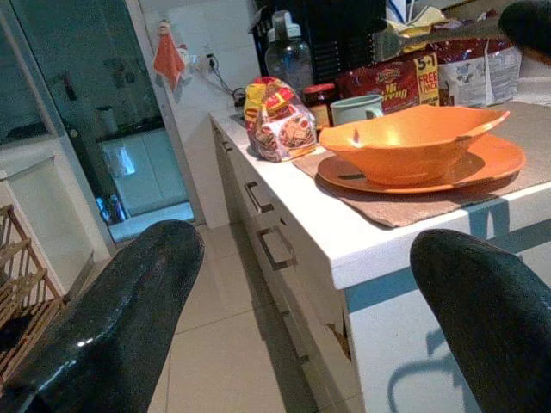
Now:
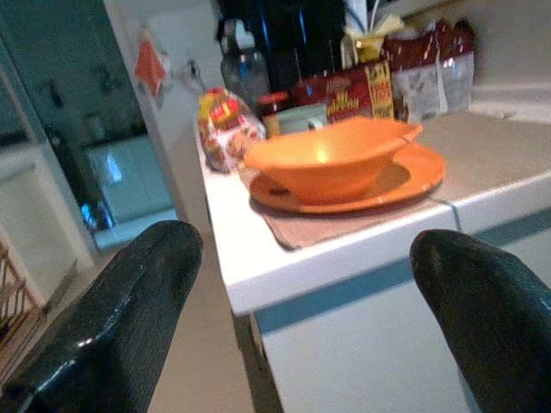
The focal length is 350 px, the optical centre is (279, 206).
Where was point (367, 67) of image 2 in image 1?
[415, 58]
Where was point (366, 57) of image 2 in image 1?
[410, 48]
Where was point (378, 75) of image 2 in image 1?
[426, 66]
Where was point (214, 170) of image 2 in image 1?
[263, 159]
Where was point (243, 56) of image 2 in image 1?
[289, 47]
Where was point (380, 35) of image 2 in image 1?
[424, 27]
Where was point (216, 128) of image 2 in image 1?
[269, 117]
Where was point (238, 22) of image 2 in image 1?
[286, 13]
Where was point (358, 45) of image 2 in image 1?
[405, 35]
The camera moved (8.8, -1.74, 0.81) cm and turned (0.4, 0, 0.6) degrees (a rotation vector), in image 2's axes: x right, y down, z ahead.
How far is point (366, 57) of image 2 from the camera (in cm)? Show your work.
Same point in image 1: (410, 48)
Lens distortion: small
With the camera's turn undone = (410, 48) rotated by (-0.4, 0, -0.6) degrees = (408, 50)
Shift in x = 408 - 366 = 42 px
Pixels from centre = 408 - 279 = 129 px
Depth = (focal length × move right - pixels from centre × move ahead) / shift = (350 × 8.8 - 129 × 0.81) / 42 = (3080 - 104.49) / 42 = 2975.51 / 42 = 70.8 cm
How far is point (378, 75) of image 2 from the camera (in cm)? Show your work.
Same point in image 1: (426, 66)
Lens distortion: small
With the camera's turn undone = (426, 66) rotated by (-0.4, 0, -0.6) degrees = (424, 67)
Shift in x = 424 - 378 = 46 px
Pixels from centre = 424 - 279 = 145 px
Depth = (focal length × move right - pixels from centre × move ahead) / shift = (350 × 8.8 - 145 × 0.81) / 46 = (3080 - 117.45) / 46 = 2962.55 / 46 = 64.4 cm
